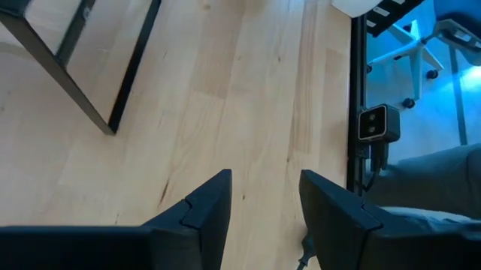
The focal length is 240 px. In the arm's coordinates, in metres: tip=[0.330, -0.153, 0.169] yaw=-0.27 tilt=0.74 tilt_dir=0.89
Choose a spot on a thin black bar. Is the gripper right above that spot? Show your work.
Thin black bar: pixel (77, 23)
Going straight down, the gripper lands at: (198, 201)
Gap right in the picture ≈ -0.096 m
Gap up in the picture ≈ 0.083 m
Picture right, in the arm's axes = (cos(yaw), sin(yaw)) = (cos(-0.27), sin(-0.27)) = (0.964, -0.267)
Picture up, in the arm's axes = (-sin(yaw), cos(yaw)) = (0.267, 0.964)
Move = gap right * picture right + gap up * picture up = -0.096 * (0.964, -0.267) + 0.083 * (0.267, 0.964) = (-0.070, 0.106) m
New position = tip + move = (0.330, -0.153) + (-0.070, 0.106) = (0.260, -0.047) m
Distance to move = sqrt((-0.070)^2 + 0.106^2) = 0.127 m
Lined up (within 0.02 m)? 0.127 >= 0.02, so no
